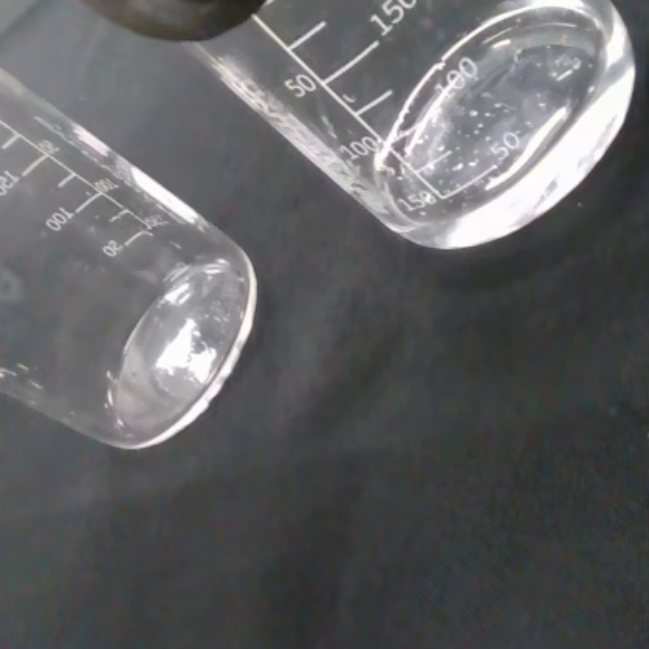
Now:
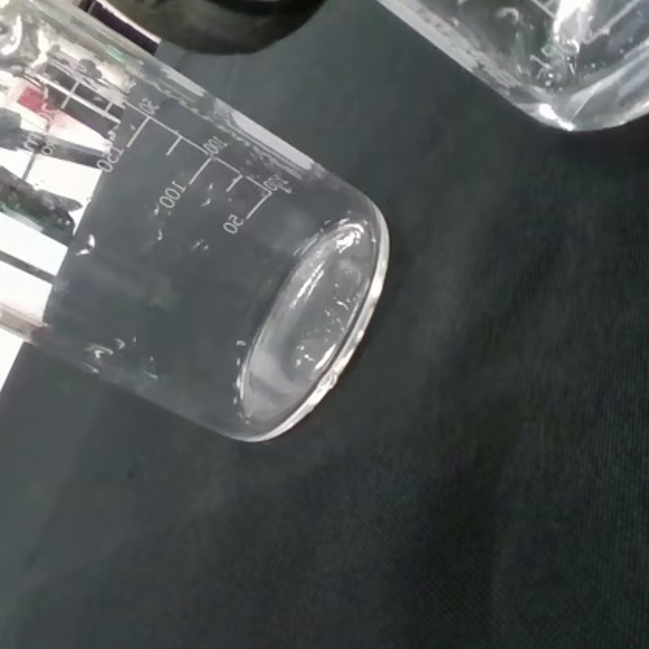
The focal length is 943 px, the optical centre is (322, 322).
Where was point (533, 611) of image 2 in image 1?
[370, 620]
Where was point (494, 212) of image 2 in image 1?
[350, 290]
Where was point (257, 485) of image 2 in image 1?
[129, 489]
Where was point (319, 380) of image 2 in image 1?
[191, 406]
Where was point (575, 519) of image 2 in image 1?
[403, 555]
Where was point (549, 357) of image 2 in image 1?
[389, 425]
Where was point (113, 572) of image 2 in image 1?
out of view
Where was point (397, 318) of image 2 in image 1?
[263, 363]
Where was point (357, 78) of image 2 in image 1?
[223, 115]
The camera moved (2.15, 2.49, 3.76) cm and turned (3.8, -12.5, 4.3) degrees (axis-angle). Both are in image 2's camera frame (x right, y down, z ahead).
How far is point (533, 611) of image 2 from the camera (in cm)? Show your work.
Same point in image 1: (370, 620)
Lens distortion: small
Without the rotation = (370, 620) rotated by (-3.8, 12.5, -4.3) degrees = (612, 691)
Disparity in y = 691 - 611 = 80 px
Pixels from centre = 691 - 322 = 369 px
Depth = (focal length · move down - pixels from centre · move ahead) / disparity = (943 · 2.49 - 369 · 3.76) / 80 = (2348.07 - 1387.44) / 80 = 960.63 / 80 = 12.0 cm
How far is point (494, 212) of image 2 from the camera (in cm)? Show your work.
Same point in image 1: (350, 290)
Lens distortion: small
Without the rotation = (350, 290) rotated by (-3.8, 12.5, -4.3) degrees = (560, 343)
Disparity in y = 343 - 212 = 131 px
Pixels from centre = 343 - 322 = 21 px
Depth = (focal length · move down - pixels from centre · move ahead) / disparity = (943 · 2.49 - 21 · 3.76) / 131 = (2348.07 - 78.96) / 131 = 2269.11 / 131 = 17.3 cm
